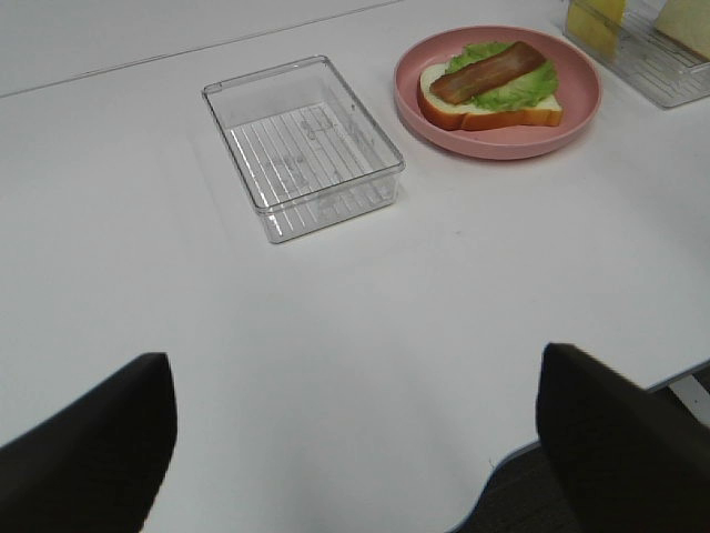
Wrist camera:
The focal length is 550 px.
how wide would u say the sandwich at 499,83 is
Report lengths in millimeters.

approx. 139 mm

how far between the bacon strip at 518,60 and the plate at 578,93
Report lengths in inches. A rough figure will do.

approx. 3 in

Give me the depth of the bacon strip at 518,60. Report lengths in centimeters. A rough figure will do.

approx. 57 cm

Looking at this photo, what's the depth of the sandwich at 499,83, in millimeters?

approx. 557 mm

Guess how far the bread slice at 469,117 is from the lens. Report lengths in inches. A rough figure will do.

approx. 21 in

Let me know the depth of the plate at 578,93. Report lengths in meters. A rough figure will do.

approx. 0.57 m

